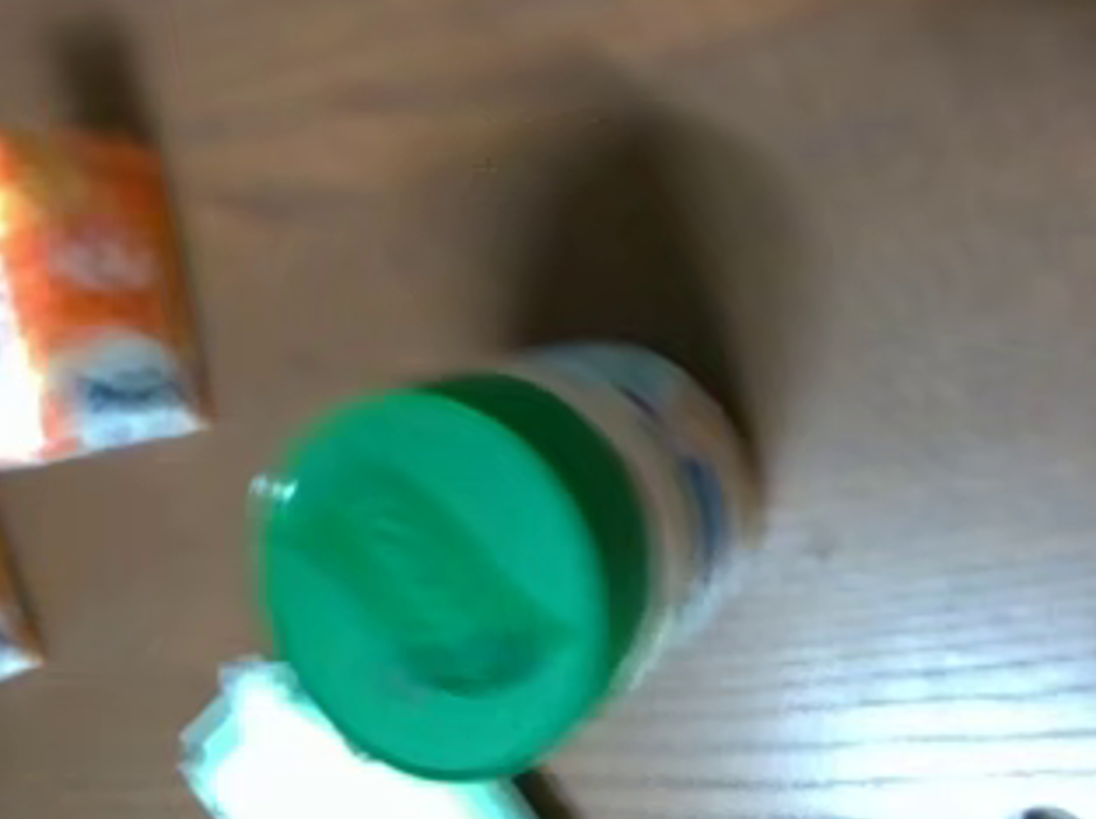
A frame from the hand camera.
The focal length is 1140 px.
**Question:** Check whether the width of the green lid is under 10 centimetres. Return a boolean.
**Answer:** True

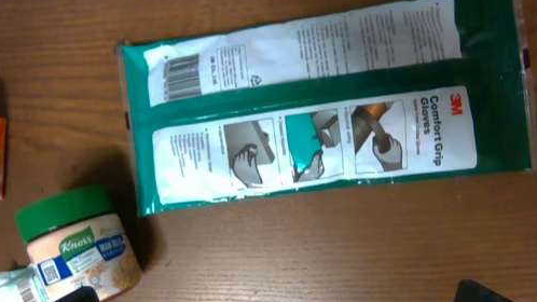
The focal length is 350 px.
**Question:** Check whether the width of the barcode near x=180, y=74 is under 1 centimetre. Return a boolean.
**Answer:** False

